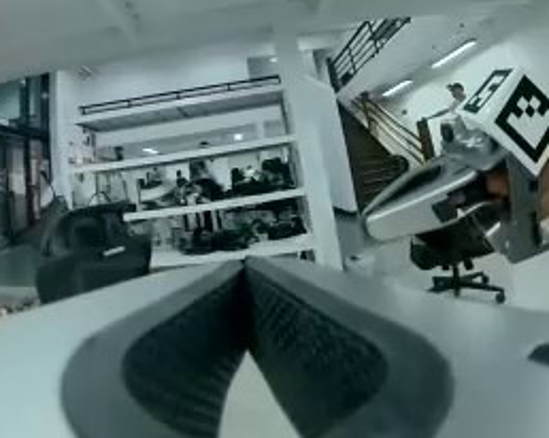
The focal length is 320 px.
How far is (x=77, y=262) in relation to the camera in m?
0.989

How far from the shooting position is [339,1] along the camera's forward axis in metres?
2.894

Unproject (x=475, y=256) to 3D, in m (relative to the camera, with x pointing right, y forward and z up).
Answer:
(1.412, 2.209, -0.336)

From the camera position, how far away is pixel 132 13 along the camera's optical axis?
8.203 ft

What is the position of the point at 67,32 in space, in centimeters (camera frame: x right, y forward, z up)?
(-220.5, 253.7, 180.9)

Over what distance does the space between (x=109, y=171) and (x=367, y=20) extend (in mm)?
3058

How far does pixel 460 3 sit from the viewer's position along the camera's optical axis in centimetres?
304.9

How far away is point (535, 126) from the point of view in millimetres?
213

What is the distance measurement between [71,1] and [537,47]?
5988mm

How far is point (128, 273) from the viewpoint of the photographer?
1.204 metres

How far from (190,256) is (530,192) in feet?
8.513

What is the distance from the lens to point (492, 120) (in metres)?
0.219

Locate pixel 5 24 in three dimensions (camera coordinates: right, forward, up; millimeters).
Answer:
(-2624, 2055, 1662)

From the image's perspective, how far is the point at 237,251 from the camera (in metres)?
2.661

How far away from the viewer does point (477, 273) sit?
2.525 metres

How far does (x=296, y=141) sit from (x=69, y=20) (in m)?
2.537
